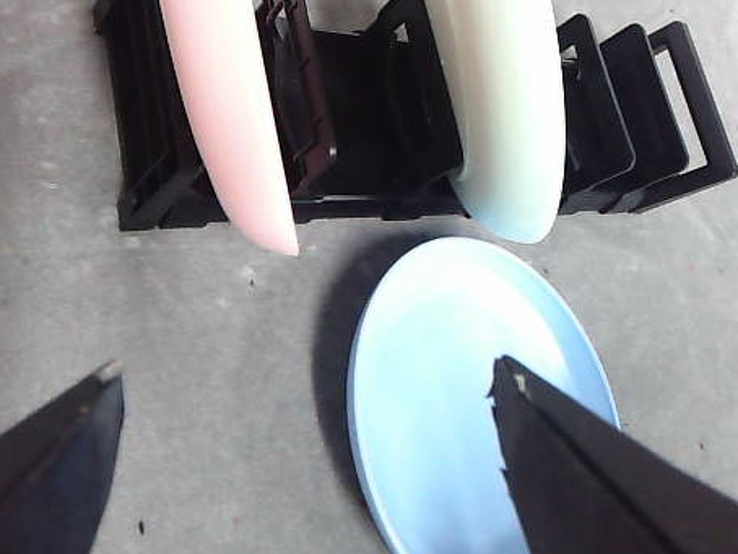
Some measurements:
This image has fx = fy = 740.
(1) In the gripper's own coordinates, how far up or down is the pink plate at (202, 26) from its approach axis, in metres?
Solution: 0.043 up
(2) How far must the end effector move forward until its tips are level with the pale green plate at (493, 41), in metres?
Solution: 0.202
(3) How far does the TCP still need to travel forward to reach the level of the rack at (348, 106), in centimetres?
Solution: 32.3
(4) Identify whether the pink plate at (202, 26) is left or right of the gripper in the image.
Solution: left
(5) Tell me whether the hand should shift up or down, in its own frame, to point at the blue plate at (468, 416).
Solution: down
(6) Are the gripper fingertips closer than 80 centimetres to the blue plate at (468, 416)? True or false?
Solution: True
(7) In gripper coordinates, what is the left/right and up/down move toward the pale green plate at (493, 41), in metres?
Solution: 0.074 to the right, then 0.028 up
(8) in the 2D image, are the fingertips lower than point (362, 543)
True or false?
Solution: False
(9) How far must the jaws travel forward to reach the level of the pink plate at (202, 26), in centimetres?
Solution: 12.3
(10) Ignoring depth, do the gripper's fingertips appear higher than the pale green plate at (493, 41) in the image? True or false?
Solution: False
